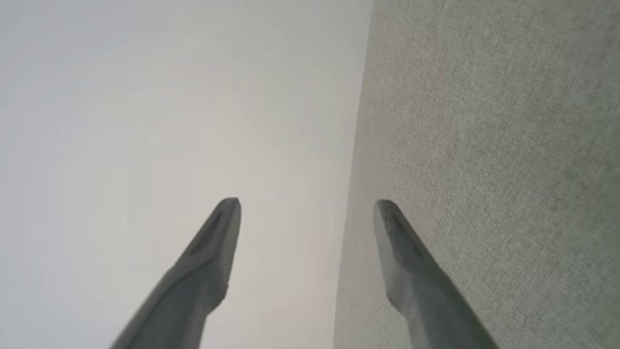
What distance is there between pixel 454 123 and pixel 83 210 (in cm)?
62.7

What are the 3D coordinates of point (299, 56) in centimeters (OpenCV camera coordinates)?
(-1.8, -18.9, 53.1)

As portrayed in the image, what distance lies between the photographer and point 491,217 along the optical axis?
0.18 m

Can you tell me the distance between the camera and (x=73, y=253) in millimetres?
619

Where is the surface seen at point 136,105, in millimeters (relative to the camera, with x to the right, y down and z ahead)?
(-279, -110, 527)

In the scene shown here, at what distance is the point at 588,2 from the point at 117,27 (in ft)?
1.79

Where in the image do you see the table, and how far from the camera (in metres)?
[552,109], 0.138 metres

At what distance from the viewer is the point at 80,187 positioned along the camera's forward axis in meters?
0.57

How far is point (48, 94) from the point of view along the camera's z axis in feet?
1.62

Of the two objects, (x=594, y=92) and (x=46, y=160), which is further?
(x=46, y=160)

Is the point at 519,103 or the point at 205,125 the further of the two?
the point at 205,125

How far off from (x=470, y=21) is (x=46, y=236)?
0.72 meters

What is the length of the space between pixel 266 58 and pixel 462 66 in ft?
1.27

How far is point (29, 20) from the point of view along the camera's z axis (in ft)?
1.44

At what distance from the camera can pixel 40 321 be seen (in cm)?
67.5

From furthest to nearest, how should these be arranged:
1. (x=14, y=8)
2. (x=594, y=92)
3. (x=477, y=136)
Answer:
(x=14, y=8)
(x=477, y=136)
(x=594, y=92)

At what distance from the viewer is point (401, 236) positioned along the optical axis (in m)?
0.09

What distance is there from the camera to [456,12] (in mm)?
197
